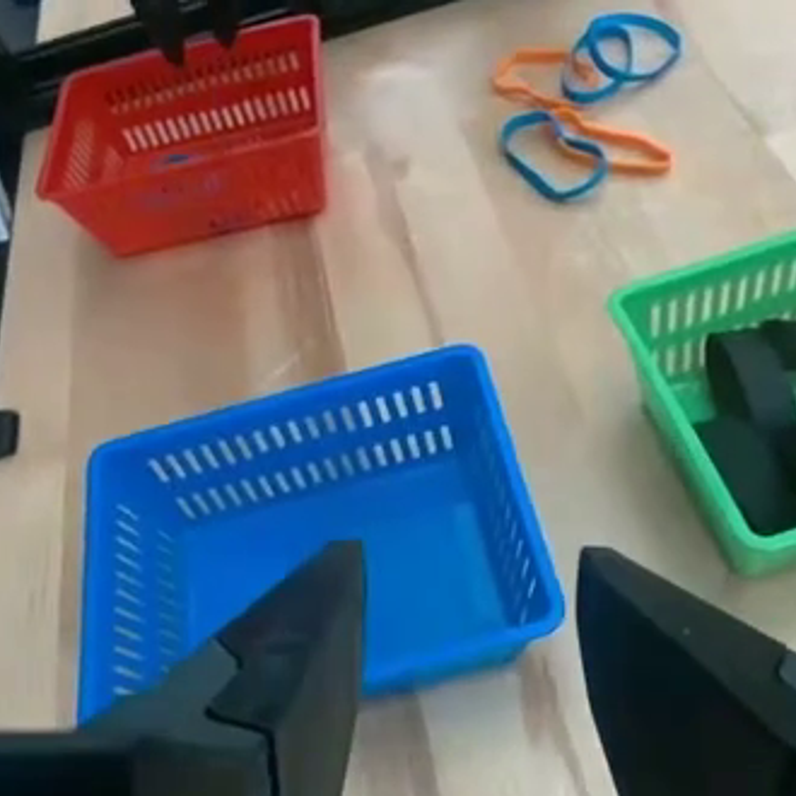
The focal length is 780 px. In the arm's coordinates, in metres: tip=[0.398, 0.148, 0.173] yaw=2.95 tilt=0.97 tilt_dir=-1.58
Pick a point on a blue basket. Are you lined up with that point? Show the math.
Blue basket: at (317, 519)
Spot straight below the gripper: (575, 792)
Offset right in the image: about -0.092 m
Offset up in the image: about 0.106 m
Image right, in the arm's axes = (cos(yaw), sin(yaw)) = (cos(2.95), sin(2.95)) = (-0.982, 0.190)
Image up, in the arm's axes = (-sin(yaw), cos(yaw)) = (-0.190, -0.982)
Move = offset right * image right + offset up * image up = -0.092 * (-0.982, 0.190) + 0.106 * (-0.190, -0.982) = (0.070, -0.122) m
Goal = tip + move = (0.398, 0.148) + (0.070, -0.122) = (0.468, 0.026) m
Distance to move = sqrt(0.070^2 + (-0.122)^2) = 0.141 m
Lined up (within 0.02 m)? 0.141 >= 0.02, so no
